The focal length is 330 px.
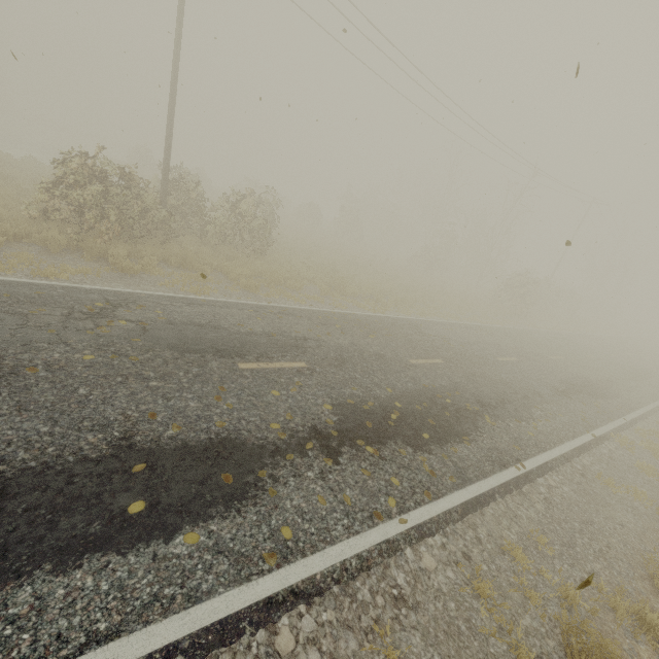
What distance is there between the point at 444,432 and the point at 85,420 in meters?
5.91

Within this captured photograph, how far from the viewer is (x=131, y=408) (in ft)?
14.7

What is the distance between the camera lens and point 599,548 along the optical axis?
5309mm

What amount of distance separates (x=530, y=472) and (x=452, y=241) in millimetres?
29263

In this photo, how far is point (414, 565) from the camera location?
3986 millimetres

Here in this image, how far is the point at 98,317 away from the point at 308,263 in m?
11.8

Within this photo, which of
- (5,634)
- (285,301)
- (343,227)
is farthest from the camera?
(343,227)

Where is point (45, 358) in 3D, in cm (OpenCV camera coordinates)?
(-414, 43, 481)

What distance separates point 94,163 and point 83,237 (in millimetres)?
2449

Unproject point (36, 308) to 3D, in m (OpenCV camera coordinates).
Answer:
(-5.30, -0.38, 5.96)

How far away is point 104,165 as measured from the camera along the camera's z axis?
10.4m

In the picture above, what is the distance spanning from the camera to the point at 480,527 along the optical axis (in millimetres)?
4855

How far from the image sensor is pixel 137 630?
2.59 m

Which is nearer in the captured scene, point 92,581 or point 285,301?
point 92,581

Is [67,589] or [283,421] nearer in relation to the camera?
[67,589]

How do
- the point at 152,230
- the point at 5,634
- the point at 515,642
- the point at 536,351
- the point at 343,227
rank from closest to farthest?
the point at 5,634
the point at 515,642
the point at 152,230
the point at 536,351
the point at 343,227

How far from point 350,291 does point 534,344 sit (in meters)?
10.1

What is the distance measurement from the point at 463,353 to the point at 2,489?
1149cm

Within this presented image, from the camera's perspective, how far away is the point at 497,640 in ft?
11.6

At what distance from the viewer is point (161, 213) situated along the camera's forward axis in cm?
1198

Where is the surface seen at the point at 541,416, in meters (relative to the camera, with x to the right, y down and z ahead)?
(5.68, 2.34, 8.84)

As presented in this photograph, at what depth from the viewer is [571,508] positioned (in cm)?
603

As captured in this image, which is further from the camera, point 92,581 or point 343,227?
point 343,227
